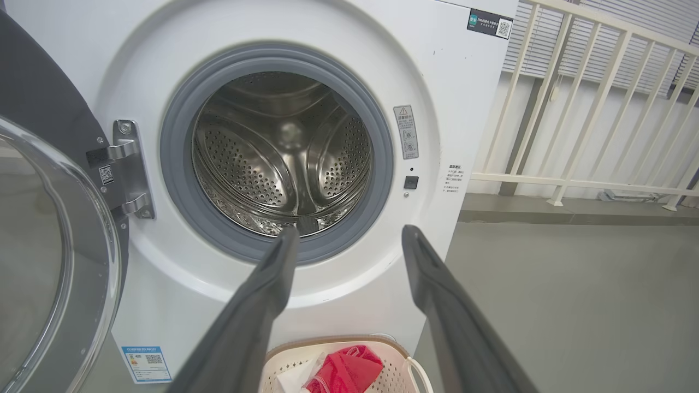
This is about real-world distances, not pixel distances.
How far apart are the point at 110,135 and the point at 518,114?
1770 millimetres

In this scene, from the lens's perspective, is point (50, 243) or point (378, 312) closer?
point (50, 243)

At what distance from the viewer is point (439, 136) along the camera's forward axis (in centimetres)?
39.4

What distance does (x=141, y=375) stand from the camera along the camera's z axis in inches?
19.19

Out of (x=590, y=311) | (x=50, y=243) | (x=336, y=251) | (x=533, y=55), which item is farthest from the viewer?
(x=533, y=55)

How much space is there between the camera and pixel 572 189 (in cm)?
164.4

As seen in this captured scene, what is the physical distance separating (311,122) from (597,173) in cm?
187.1

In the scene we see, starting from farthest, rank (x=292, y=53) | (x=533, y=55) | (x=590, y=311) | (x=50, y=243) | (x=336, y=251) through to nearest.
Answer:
(x=533, y=55) → (x=590, y=311) → (x=336, y=251) → (x=292, y=53) → (x=50, y=243)

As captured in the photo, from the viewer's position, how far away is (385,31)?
32.9cm

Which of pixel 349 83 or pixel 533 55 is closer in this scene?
pixel 349 83

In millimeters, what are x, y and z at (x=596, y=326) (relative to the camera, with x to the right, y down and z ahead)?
(741, 411, 767)

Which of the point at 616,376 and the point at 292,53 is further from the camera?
the point at 616,376

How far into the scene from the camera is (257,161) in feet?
2.358

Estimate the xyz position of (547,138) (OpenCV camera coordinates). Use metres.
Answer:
(1.154, -0.302, 1.531)

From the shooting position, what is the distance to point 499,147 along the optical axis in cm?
156.0

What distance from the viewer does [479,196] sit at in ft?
5.225

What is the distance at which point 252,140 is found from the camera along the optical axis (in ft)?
2.264

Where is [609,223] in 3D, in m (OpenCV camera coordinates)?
(1.461, 0.188, 1.450)

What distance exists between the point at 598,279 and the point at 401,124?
1.139m

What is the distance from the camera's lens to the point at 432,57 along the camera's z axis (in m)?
0.349

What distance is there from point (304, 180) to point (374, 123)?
0.415m

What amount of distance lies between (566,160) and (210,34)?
1.933 metres

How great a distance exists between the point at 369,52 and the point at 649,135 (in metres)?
2.124
